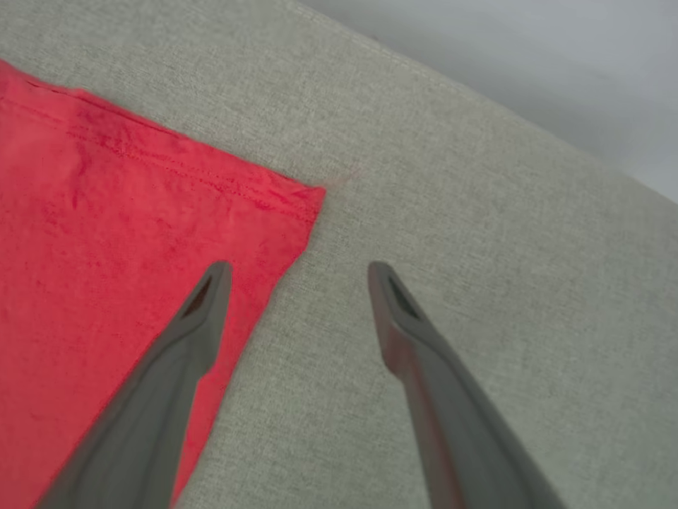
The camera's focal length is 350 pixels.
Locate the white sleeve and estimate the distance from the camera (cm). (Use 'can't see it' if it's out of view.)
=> can't see it
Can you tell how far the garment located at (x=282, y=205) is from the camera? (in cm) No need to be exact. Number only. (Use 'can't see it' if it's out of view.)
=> 18
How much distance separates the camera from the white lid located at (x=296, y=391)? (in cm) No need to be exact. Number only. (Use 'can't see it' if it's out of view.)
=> can't see it
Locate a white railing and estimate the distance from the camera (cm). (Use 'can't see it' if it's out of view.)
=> can't see it
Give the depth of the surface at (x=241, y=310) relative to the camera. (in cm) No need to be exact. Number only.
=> 17
